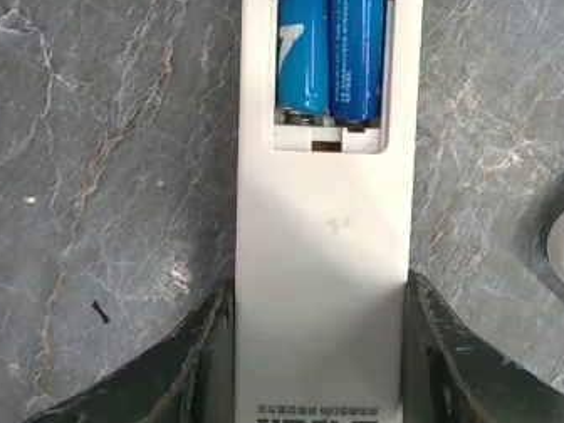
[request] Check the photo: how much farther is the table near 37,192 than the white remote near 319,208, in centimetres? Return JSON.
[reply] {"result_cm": 2.1}
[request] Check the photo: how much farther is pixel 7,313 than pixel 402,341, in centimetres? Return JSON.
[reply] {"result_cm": 2.4}
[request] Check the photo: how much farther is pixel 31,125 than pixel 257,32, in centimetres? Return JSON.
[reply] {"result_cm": 2.2}
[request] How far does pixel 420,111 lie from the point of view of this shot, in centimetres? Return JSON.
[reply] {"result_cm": 14.8}
